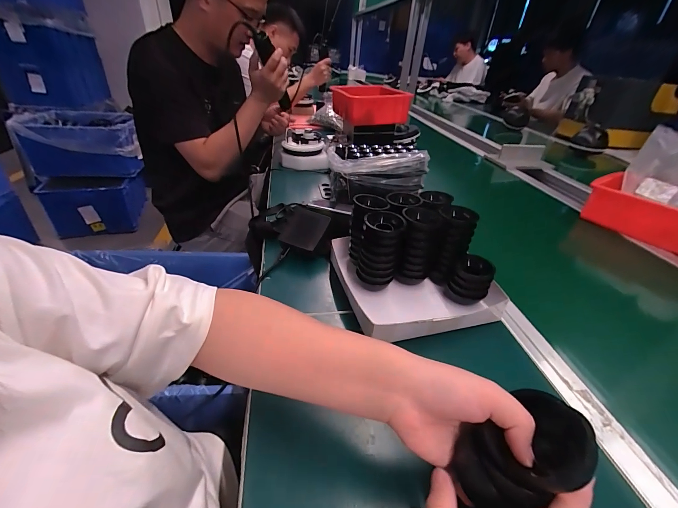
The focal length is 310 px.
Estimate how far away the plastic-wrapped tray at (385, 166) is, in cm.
67.5
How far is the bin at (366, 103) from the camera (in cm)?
87.5
